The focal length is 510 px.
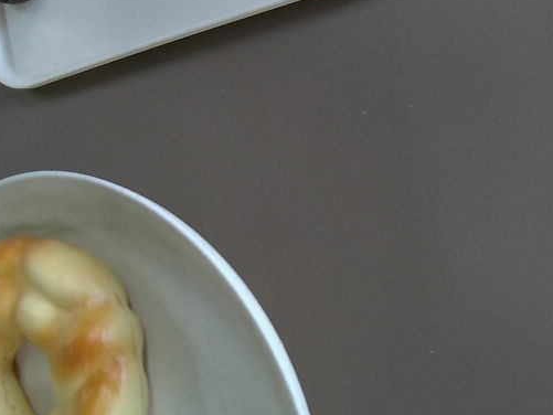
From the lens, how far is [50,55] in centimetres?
37.2

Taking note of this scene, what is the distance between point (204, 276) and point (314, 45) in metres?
0.201

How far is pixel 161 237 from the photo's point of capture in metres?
0.172

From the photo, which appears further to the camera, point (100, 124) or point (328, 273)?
point (100, 124)

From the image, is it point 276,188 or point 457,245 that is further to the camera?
point 276,188

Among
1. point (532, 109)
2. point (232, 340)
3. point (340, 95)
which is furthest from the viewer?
point (340, 95)

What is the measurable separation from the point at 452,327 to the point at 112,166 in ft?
0.815

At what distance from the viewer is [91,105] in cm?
36.5

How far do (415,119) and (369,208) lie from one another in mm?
59

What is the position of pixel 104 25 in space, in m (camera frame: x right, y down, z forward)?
(-0.120, -0.127, 0.359)

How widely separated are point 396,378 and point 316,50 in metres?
0.207

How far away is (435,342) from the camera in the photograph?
0.300 m

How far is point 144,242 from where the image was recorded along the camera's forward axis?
0.177 metres

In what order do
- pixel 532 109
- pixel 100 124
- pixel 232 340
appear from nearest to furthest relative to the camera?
pixel 232 340
pixel 532 109
pixel 100 124

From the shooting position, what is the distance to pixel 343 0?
31.5 centimetres

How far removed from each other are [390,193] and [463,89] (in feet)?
0.236

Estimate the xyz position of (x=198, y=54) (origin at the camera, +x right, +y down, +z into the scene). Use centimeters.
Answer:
(-5.2, -10.2, 34.1)

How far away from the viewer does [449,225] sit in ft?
0.978

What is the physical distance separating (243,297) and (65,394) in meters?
0.072

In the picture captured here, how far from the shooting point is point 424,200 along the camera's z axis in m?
0.302

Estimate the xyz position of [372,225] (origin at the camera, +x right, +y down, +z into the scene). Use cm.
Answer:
(5.8, 1.1, 31.0)

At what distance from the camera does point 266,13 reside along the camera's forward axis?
0.329 meters

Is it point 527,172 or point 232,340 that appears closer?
point 232,340
